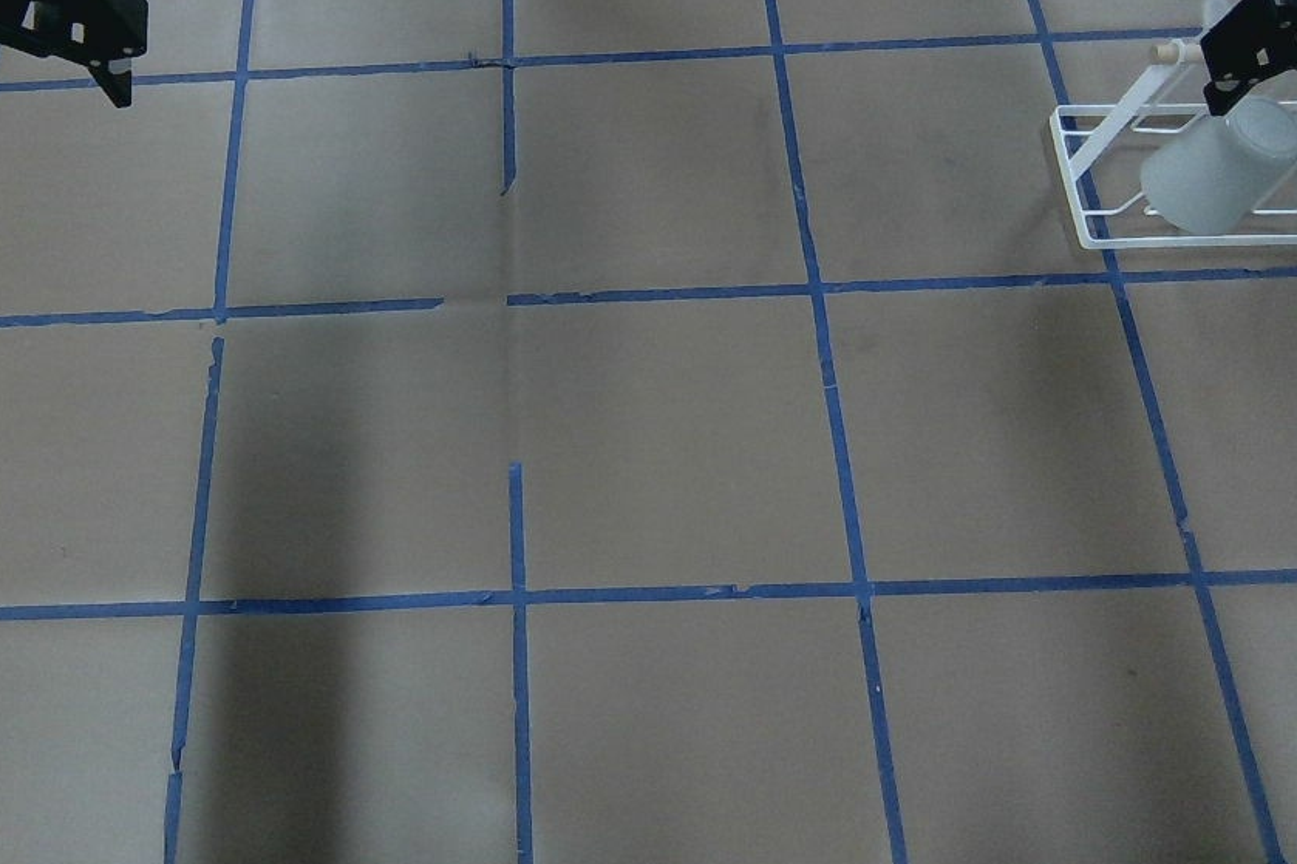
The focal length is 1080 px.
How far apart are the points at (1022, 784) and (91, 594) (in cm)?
66.2
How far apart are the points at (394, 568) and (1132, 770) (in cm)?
51.7
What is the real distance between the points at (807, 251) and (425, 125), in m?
0.345
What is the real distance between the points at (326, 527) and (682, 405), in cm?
28.8
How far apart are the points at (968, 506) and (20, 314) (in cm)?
76.6
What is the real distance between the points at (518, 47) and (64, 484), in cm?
54.0
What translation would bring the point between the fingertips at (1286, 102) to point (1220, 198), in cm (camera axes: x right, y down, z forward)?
1.3, 5.1, 8.0
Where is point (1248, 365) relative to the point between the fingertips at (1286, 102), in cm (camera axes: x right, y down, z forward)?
8.2, 17.2, 15.2
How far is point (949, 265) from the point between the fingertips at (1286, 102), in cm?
25.2
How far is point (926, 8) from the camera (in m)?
0.982
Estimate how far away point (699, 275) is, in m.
0.880
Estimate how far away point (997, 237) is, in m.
0.883
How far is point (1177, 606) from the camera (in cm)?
76.3
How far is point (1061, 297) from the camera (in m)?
0.862
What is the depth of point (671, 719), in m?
0.745
